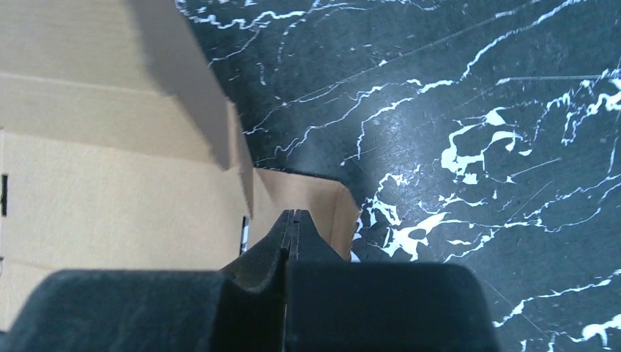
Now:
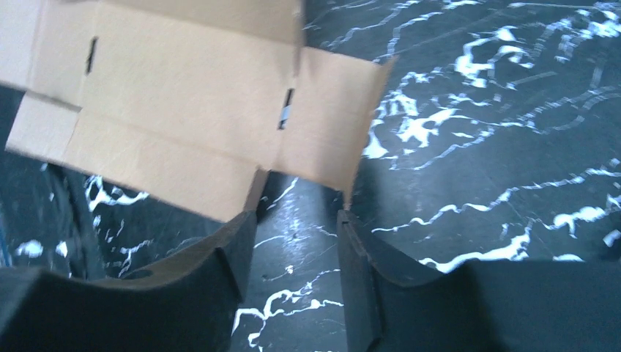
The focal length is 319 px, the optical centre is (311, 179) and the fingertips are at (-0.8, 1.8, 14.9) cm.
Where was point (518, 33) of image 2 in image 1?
[511, 115]
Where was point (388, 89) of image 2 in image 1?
[364, 198]
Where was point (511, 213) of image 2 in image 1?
[529, 327]
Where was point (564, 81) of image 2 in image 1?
[573, 167]
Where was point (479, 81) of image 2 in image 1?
[470, 177]
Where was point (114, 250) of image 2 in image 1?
out of view
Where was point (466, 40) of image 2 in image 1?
[449, 129]
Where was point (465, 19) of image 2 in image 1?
[443, 104]
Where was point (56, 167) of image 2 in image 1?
out of view
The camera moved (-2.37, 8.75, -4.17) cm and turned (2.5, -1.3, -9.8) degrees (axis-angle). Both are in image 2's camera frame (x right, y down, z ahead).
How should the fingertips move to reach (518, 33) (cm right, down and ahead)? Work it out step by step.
In image 1: (511, 115)
Lens distortion: small
Without the rotation = (511, 115) rotated by (-2.5, 1.3, 9.8) degrees = (527, 164)
Shift in y = 164 − 33 = 131 px
Pixels from centre = 164 − 179 = -15 px
Depth = (focal length × move down − pixels from centre × move ahead) ÷ shift = (319 × 8.75 − (-15) × (-4.17)) ÷ 131 = (2791.25 − 62.55) ÷ 131 = 2728.7 ÷ 131 = 20.8 cm
Right of the camera ≈ 13.8 cm
Down from the camera ≈ -9.7 cm
From the fingertips = (right, down, depth) − fingertips = (13.8, -9.7, 20.8) − (-0.8, 1.8, 14.9) = (14.6, -11.5, 5.9) cm
Between the fingers? no
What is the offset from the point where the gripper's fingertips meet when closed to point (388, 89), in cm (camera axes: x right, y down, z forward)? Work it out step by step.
In image 1: (364, 198)
Lens distortion: small
Without the rotation = (364, 198) rotated by (-2.5, 1.3, 9.8) degrees = (366, 222)
Shift in y = 222 − 89 = 133 px
Pixels from centre = 222 − 179 = 43 px
Depth = (focal length × move down − pixels from centre × move ahead) ÷ shift = (319 × 8.75 − 43 × (-4.17)) ÷ 133 = (2791.25 − (-179.31)) ÷ 133 = 2970.56 ÷ 133 = 22.3 cm
Right of the camera = (x − centre x) × depth ÷ focal length = (388 − 311) × 22.3 ÷ 319 = 5.4 cm
Down from the camera = (y − centre y) × depth ÷ focal length = (89 − 179) × 22.3 ÷ 319 = -6.3 cm
From the fingertips = (right, down, depth) − fingertips = (5.4, -6.3, 22.3) − (-0.8, 1.8, 14.9) = (6.2, -8.1, 7.4) cm
Between the fingers? no
